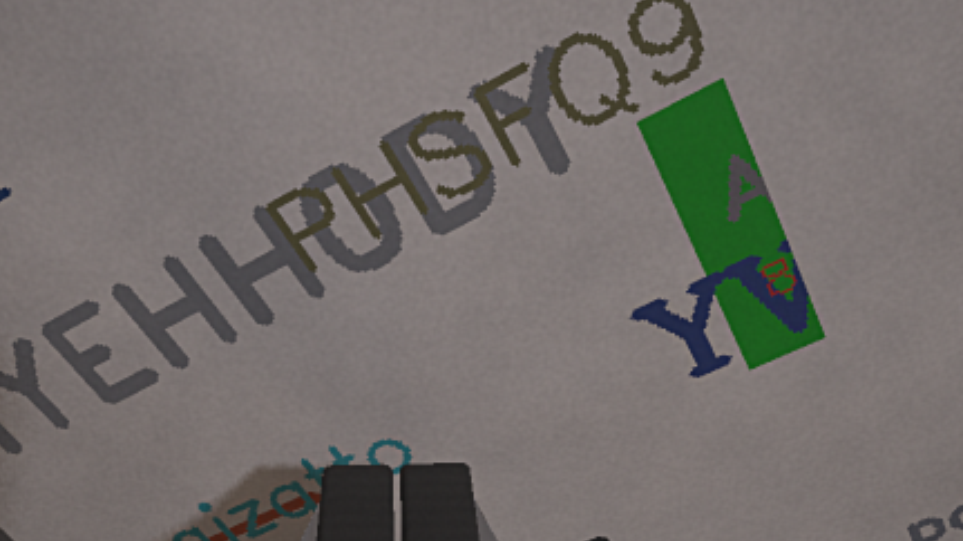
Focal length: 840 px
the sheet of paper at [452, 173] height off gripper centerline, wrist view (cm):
up 3.4
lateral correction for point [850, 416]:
right
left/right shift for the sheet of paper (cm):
right 0.6
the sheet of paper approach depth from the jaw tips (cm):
1.2
